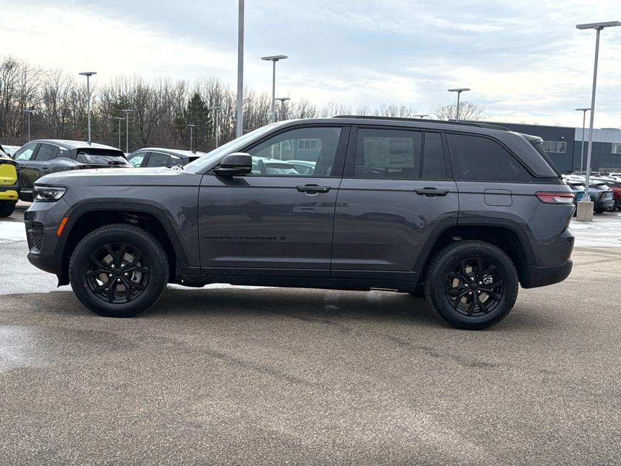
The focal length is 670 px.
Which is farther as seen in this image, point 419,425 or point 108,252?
point 108,252

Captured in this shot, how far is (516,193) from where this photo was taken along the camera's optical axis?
598 cm

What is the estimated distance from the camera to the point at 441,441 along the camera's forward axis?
138 inches

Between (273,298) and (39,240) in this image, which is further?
(273,298)

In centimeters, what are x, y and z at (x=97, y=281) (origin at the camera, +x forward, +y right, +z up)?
(597, -188, -43)

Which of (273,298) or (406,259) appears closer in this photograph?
(406,259)

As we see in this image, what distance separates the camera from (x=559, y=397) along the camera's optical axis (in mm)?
4246

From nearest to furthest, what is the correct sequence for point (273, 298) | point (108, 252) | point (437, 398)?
point (437, 398)
point (108, 252)
point (273, 298)

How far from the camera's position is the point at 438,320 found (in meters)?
6.44

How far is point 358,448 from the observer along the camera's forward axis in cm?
339

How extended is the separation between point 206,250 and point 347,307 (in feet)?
5.67

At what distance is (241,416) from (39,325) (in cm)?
257

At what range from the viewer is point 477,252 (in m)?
5.91

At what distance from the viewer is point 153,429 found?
3.53 meters

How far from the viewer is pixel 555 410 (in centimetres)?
402

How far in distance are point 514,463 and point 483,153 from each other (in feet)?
11.3

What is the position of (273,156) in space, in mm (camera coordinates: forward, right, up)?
(6051, -335, 688)

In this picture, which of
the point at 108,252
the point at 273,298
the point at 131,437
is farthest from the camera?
the point at 273,298

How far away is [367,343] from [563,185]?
7.76 feet

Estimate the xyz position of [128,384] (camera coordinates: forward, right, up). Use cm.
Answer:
(418, -113, -94)

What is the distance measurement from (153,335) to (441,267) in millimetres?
2511

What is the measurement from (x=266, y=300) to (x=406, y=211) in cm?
197

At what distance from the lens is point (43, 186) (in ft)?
19.6
